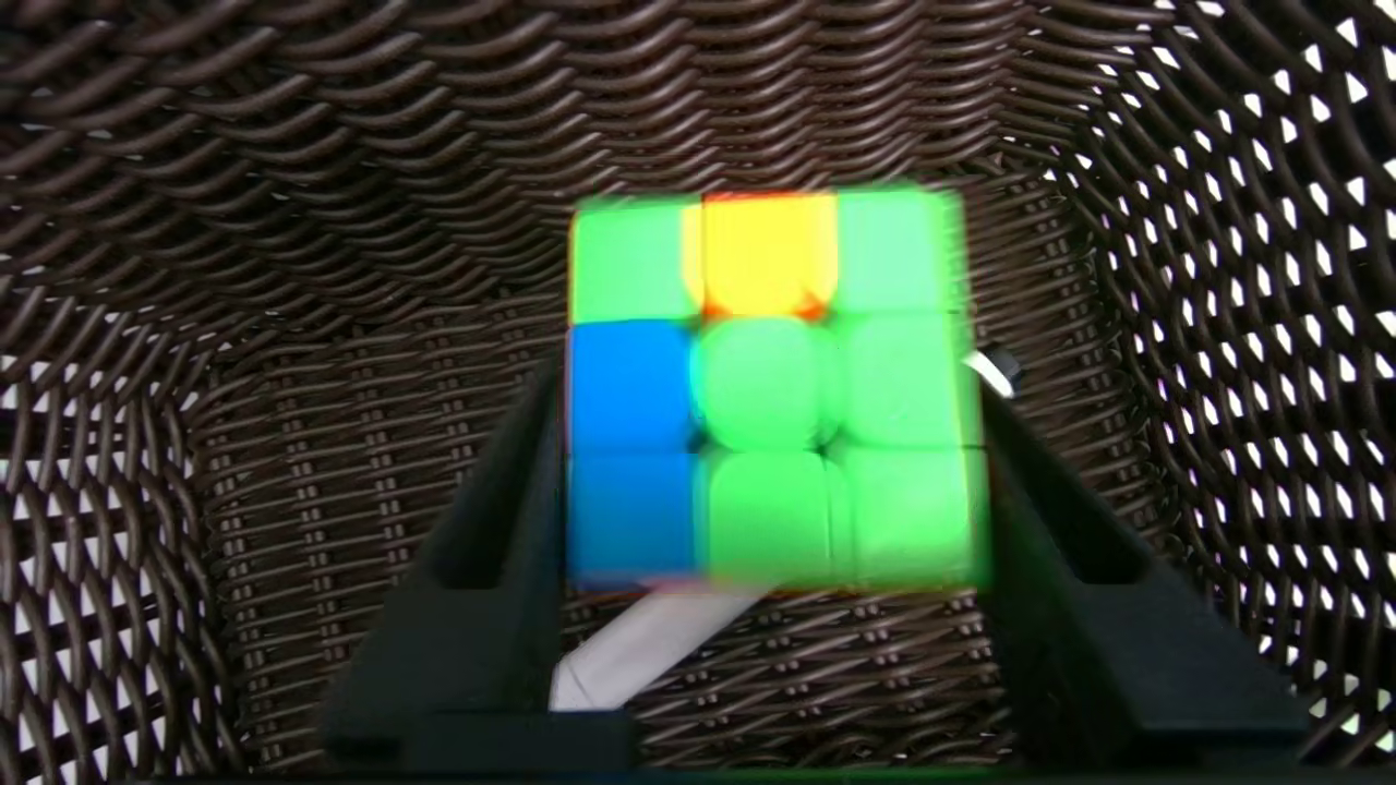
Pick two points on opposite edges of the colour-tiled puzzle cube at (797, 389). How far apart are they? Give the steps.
Real span ≈ 5.8 cm
Endpoints: (567, 393), (976, 386)
Span in pixels = sqrt((976 - 567)^2 + (393 - 386)^2) = 409 px
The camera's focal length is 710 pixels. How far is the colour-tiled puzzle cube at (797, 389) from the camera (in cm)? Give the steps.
Distance = focal length * real span / span in pixels = 710 * 5.8 / 409 = 10.1 cm
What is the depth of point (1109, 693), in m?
0.072
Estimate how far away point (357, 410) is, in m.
0.184
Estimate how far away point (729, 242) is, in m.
0.103
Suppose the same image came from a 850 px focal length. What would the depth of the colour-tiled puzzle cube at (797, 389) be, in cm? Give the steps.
Distance = focal length * real span / span in pixels = 850 * 5.8 / 409 = 12.1 cm
